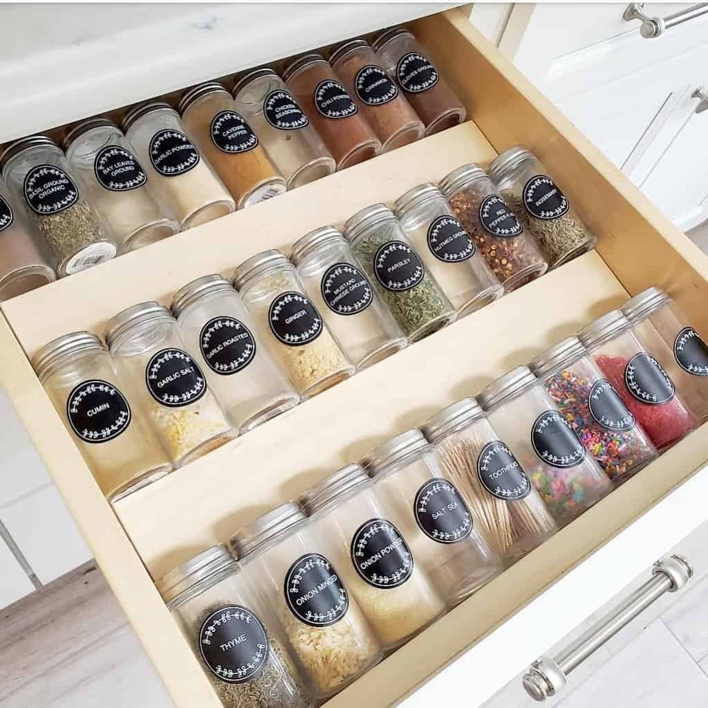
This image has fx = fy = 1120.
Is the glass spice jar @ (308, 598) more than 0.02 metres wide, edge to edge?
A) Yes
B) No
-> A
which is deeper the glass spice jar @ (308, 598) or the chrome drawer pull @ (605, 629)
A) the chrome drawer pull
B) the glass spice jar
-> A
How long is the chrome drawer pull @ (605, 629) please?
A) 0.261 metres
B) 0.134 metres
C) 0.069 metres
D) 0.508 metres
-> B
